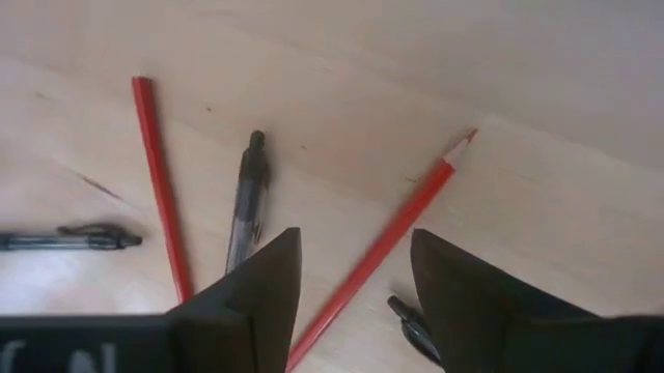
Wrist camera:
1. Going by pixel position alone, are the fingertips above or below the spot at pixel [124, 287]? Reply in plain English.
In the image, the fingertips are above the spot at pixel [124, 287].
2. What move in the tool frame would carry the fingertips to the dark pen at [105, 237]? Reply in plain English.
In gripper coordinates, the offset from the fingertips to the dark pen at [105, 237] is 0.133m left, 0.036m down and 0.065m forward.
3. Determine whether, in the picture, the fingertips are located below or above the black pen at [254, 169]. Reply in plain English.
The fingertips appear below the black pen at [254, 169] in the picture.
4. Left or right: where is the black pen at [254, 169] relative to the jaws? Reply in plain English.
Relative to the gripper, the black pen at [254, 169] is on the left.
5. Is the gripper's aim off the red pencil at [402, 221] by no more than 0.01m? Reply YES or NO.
NO.
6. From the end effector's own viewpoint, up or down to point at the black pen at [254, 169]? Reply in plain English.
In the camera picture, the jaws need to travel toward the black pen at [254, 169] by going up.
